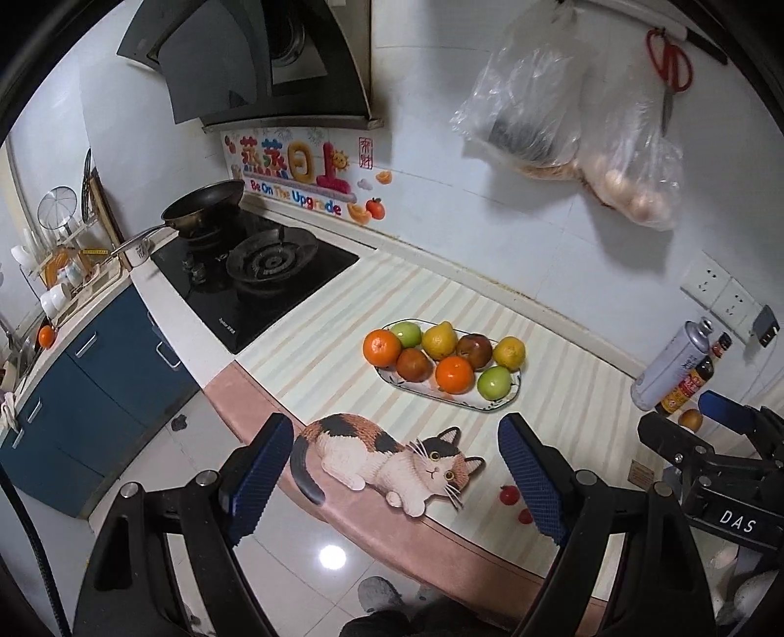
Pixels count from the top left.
The breadth of the orange at [382, 348] is about six centimetres.
The 3D distance between the orange at [382, 348] and the fruit plate at [472, 399] comes to eighteen centimetres.
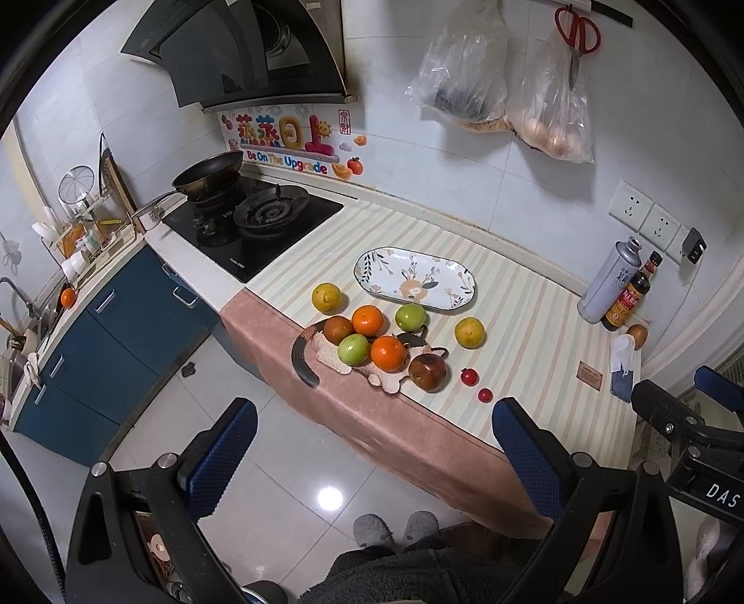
The breadth of the brown fruit at [427, 370] is about seven centimetres.
The 3D distance between the frying pan at [208, 181] and the brown fruit at [427, 370] comes to ninety-six centimetres.
